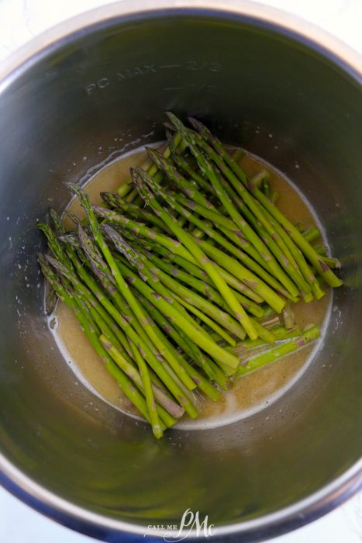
Taking depth into account, the spot at pixel <325, 411> and the asparagus spear seen at <129, 294> are 16.0 cm apart.
Along the camera's viewing axis, the asparagus spear seen at <129, 294> is 50.5 cm out.
The segment joining the spot at pixel <37, 412> and the spot at pixel <138, 47> has a length of 25.5 cm.
The spot at pixel <138, 47> appears at a camera distance of 46.1 cm.
By my estimate, the spot at pixel <325, 411> is 49.5 cm from the camera.
The camera is separated from the spot at pixel <360, 289> by 51.7 cm.
